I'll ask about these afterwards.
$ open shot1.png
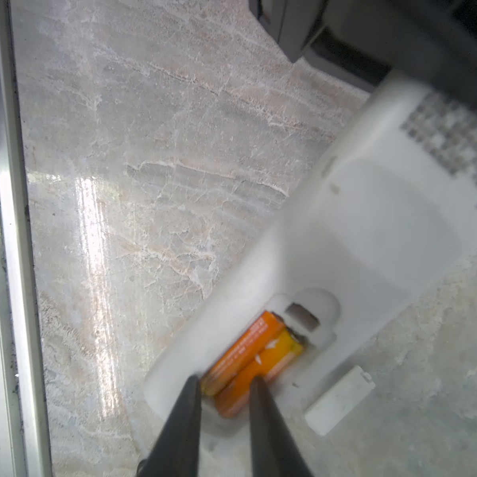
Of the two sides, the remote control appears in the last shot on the right.
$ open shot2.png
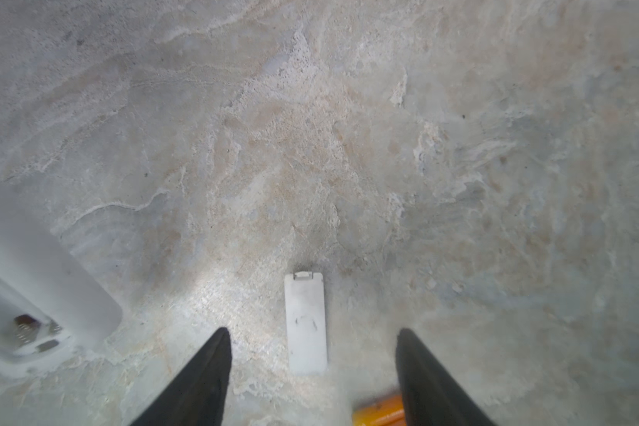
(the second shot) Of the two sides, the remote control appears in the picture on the left.
